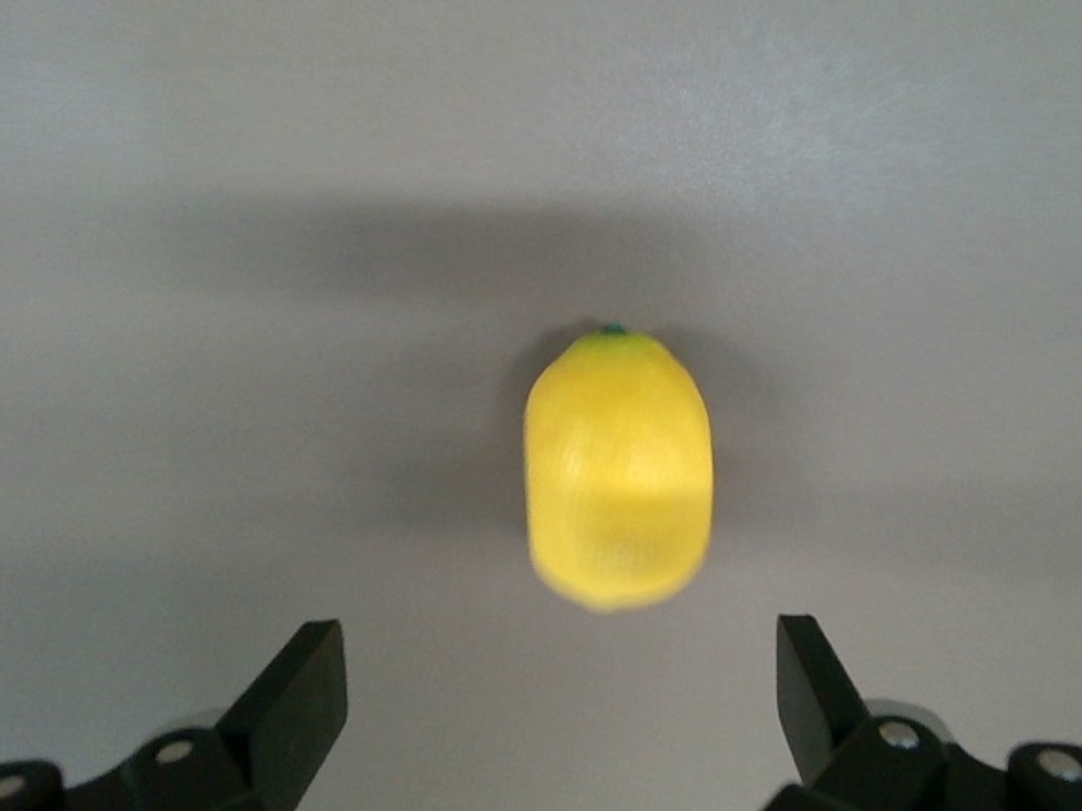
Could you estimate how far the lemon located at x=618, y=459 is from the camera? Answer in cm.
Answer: I'd say 20.6 centimeters.
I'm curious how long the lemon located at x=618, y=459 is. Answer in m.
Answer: Roughly 0.087 meters.
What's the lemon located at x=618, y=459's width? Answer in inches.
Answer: 2.2 inches or so.
